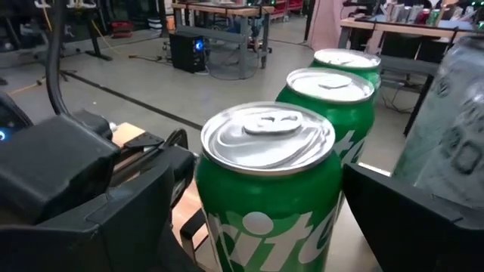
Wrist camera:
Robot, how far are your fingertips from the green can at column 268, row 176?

2.2cm

